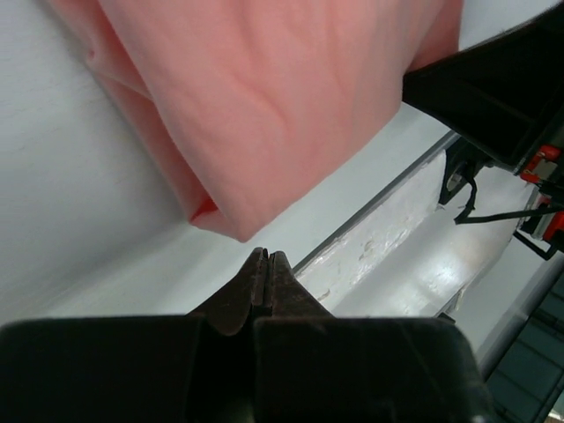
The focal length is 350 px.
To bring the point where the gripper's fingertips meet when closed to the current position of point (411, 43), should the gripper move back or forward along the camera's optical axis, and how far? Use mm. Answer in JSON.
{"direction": "forward", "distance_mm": 22}

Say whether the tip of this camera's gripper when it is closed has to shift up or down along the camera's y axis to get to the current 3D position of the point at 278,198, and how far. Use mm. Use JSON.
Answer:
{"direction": "up", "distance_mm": 23}

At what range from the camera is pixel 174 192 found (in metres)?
0.14

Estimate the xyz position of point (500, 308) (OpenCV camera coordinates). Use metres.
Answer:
(1.463, 0.624, 2.307)

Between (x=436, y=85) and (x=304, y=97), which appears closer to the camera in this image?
(x=304, y=97)

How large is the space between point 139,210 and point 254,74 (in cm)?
7.2

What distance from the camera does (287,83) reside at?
0.12m

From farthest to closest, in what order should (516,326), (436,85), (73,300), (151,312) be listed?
1. (516,326)
2. (436,85)
3. (151,312)
4. (73,300)

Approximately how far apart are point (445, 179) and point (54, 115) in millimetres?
338

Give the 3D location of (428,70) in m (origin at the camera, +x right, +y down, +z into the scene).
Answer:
(0.081, -0.083, 0.193)

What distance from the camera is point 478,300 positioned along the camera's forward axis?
233.8 centimetres

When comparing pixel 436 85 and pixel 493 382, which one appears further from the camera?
pixel 493 382

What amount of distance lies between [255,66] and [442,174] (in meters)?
0.28

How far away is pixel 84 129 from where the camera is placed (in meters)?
0.11

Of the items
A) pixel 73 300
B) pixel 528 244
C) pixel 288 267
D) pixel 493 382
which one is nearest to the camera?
pixel 288 267

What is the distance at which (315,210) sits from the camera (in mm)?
227

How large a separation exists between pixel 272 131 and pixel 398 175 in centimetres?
18.9

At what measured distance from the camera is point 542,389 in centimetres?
198.5

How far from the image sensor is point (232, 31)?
4.08 inches

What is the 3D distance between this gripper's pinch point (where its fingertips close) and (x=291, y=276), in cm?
4.3

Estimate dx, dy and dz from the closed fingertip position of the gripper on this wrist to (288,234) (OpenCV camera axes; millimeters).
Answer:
(8, -5, 69)

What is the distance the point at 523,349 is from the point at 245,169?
2.68 m

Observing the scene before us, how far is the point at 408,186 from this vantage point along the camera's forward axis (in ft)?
0.99

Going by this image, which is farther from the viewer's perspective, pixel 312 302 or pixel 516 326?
pixel 516 326

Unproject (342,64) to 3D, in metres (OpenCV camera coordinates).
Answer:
(0.023, -0.060, 0.136)

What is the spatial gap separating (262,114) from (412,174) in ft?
0.70

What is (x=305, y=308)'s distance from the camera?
0.270 feet
